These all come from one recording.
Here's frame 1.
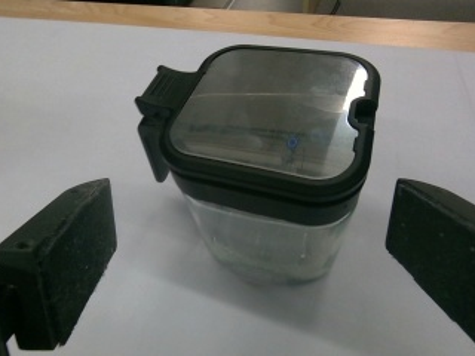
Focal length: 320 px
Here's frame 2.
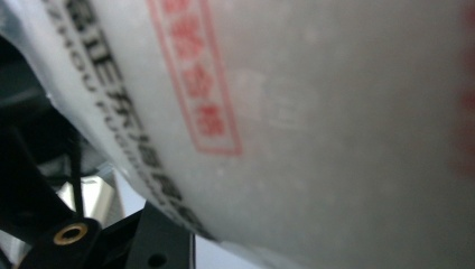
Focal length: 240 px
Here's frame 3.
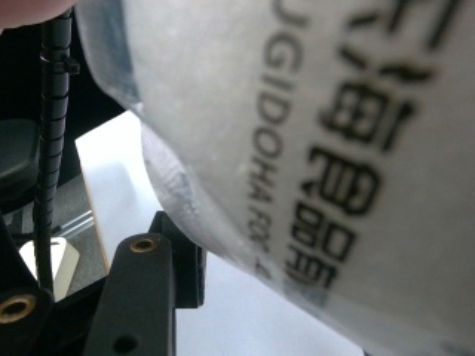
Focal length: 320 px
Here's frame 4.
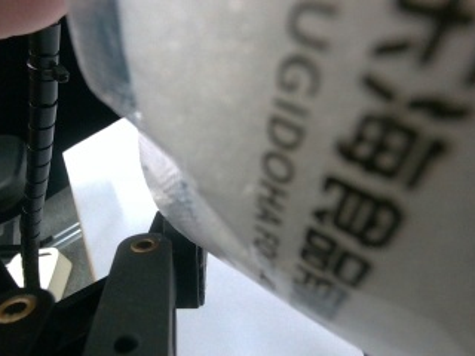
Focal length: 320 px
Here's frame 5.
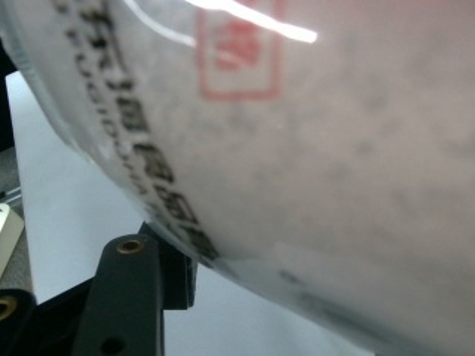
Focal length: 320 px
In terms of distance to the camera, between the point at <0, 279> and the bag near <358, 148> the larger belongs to the point at <0, 279>.
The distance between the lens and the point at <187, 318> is 15 cm.
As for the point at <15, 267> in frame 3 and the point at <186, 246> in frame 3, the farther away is the point at <15, 267> in frame 3.
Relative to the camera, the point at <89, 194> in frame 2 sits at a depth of 103 cm.
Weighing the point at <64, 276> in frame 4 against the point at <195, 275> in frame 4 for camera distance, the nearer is the point at <195, 275> in frame 4.
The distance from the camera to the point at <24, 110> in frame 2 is 19 cm.
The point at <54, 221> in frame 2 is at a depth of 30 cm.
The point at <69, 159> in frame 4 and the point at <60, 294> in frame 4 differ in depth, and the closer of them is the point at <69, 159> in frame 4.
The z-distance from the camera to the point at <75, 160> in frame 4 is 36 cm.
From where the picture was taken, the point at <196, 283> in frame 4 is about 10 cm away.
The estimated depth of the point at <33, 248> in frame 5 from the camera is 19 cm.
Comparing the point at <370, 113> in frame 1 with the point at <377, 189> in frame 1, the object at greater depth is the point at <377, 189> in frame 1.
